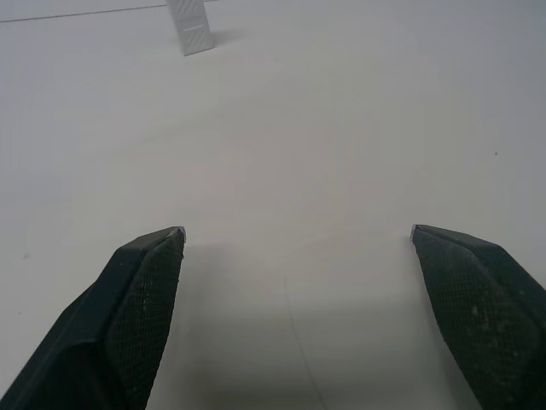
Please identify which of point (285, 367) and point (194, 45) is nearest the camera.
A) point (194, 45)
B) point (285, 367)
-> B) point (285, 367)
Distance of point (209, 289) relative to point (340, 245)?
A) 43 millimeters
B) 118 millimeters
C) 71 millimeters
D) 195 millimeters
-> A) 43 millimeters
Quick check: how far is point (194, 45) from point (228, 331)?
A) 159 millimeters
B) 309 millimeters
-> A) 159 millimeters
How far does the camera sit from point (467, 349)?
A) 33 millimeters
B) 71 millimeters
-> B) 71 millimeters
How far off is point (228, 331) from whoever took this picture?
A) 48 millimeters
B) 93 millimeters
-> B) 93 millimeters
At what distance from the camera does point (204, 389) appear?
A) 138 millimeters
B) 84 millimeters
-> B) 84 millimeters
